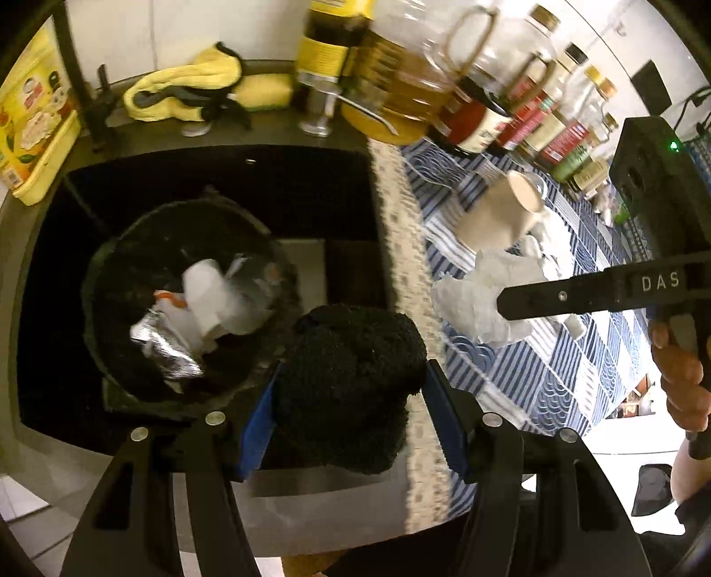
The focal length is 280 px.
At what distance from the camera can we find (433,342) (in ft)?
0.743

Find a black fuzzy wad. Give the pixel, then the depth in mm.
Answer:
(350,382), 97 mm

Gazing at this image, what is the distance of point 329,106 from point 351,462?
29.7cm

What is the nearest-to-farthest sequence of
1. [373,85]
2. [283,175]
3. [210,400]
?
[210,400] → [373,85] → [283,175]

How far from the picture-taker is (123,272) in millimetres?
250

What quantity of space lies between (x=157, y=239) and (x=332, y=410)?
32.2 centimetres

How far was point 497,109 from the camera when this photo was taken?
247 millimetres

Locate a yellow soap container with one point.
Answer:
[32,123]

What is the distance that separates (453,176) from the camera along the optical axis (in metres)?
0.305

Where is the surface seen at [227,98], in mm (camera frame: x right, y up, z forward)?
(-145, 217, 234)

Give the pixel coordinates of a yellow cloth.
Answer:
[185,88]

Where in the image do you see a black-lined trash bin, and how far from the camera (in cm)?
(131,248), 24.9 cm

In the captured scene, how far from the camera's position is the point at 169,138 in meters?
0.224

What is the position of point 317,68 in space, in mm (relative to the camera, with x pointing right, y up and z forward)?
(-41, 238, 226)

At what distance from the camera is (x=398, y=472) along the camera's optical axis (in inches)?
7.19

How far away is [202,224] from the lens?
0.955 ft

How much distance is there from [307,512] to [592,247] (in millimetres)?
625

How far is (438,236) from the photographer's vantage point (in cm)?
26.9

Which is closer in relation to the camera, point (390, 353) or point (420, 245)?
point (390, 353)

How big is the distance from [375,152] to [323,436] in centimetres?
28.7

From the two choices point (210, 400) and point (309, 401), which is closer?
point (309, 401)
